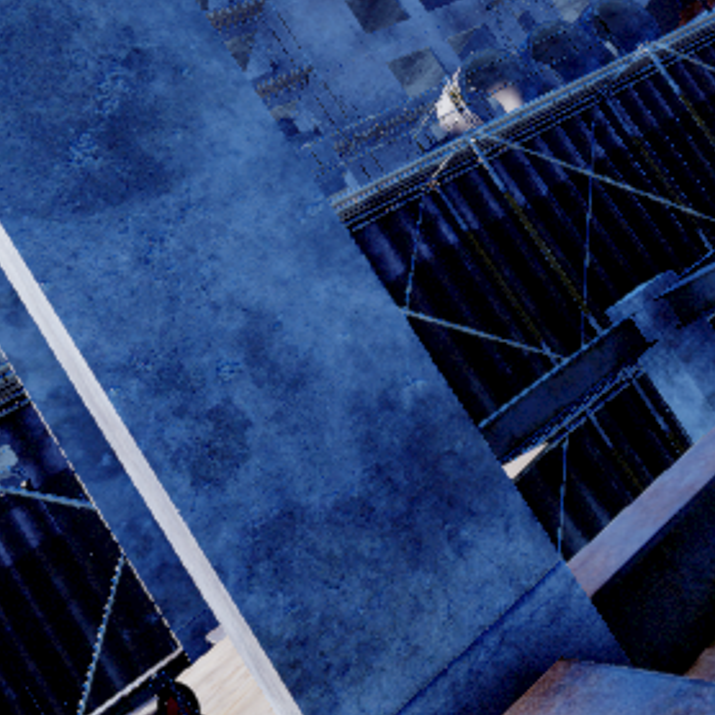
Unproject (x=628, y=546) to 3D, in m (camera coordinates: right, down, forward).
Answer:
(0.71, 0.48, 2.12)

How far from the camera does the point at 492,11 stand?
43.5m

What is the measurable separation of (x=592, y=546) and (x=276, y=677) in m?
1.00

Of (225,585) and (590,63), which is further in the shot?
(590,63)

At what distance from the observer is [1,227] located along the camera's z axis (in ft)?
5.81

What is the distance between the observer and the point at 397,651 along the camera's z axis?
1736 millimetres

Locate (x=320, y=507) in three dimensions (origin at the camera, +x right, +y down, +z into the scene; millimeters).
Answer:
(-58, 291, 1762)

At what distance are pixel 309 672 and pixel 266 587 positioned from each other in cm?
18

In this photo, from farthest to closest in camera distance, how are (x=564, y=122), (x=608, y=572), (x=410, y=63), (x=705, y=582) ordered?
(x=410, y=63)
(x=564, y=122)
(x=705, y=582)
(x=608, y=572)

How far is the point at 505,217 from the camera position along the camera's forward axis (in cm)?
1299

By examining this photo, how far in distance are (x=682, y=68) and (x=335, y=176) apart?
7.17 metres

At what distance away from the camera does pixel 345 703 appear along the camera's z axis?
66.7 inches

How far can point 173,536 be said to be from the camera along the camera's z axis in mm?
2084

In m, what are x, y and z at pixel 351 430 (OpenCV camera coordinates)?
(0.00, 0.14, 1.81)

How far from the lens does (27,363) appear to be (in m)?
6.56

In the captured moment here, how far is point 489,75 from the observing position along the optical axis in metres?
15.1

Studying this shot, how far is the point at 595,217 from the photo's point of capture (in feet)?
44.4

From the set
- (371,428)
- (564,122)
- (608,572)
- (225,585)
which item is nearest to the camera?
(225,585)

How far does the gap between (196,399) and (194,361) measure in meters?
0.08

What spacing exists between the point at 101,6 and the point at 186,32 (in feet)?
0.60

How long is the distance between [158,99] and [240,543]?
0.97m

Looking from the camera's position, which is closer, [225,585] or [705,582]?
[225,585]
